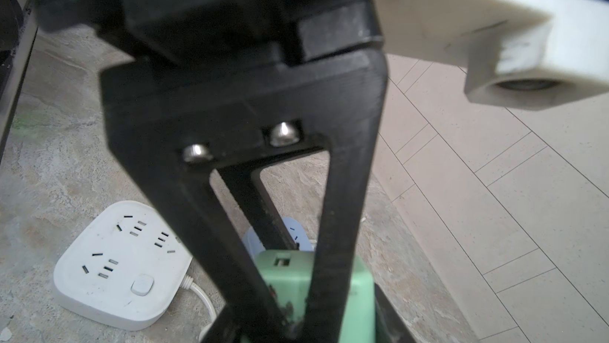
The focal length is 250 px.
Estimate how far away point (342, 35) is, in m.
0.049
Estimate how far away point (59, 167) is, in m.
0.280
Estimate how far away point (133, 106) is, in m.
0.053
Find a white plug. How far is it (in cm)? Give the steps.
Location: (120, 271)
Opposite edges: (80, 233), (166, 309)
Size in the image = √((166 − 80)² + (309 − 233)²) = 115 px
Physical size ≈ 10.1 cm
Distance from the camera = focal length × physical size / size in the image = 250 × 10.1 / 115 = 22.0 cm
